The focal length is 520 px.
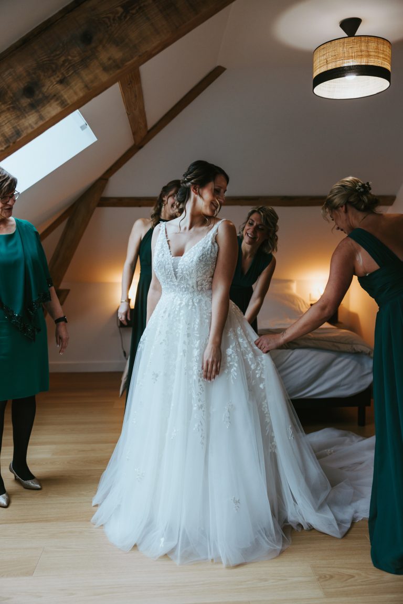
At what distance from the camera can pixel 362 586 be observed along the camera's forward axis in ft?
6.15

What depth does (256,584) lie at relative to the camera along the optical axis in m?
1.88

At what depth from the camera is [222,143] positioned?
4.79m

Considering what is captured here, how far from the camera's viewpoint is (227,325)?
7.54ft

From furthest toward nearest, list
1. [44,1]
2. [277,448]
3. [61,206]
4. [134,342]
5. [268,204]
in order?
[268,204], [61,206], [134,342], [277,448], [44,1]

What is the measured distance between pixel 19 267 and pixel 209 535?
1463 mm

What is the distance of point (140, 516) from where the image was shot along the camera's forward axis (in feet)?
7.05

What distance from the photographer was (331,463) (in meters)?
2.90

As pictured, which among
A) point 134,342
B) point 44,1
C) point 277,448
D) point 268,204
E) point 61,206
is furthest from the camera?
point 268,204

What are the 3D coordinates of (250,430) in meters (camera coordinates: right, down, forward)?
(0.20, 0.53, 2.15)

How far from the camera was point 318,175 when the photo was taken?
16.9 ft

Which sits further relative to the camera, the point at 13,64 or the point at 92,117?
the point at 92,117

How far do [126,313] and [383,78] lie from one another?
2.16 m

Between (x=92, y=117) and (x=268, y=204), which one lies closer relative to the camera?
(x=92, y=117)

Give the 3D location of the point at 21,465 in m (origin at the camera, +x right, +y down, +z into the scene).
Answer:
(-0.93, 0.84, 2.70)

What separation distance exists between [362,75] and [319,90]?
0.37 metres

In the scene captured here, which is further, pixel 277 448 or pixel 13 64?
pixel 277 448

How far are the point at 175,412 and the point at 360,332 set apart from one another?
14.3ft

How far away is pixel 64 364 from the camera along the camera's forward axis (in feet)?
19.4

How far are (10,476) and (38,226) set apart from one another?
2253mm

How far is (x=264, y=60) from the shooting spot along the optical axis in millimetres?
4051

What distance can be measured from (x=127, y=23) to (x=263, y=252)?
68.7 inches

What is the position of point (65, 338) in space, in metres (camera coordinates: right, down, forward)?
(-0.71, 0.19, 2.72)
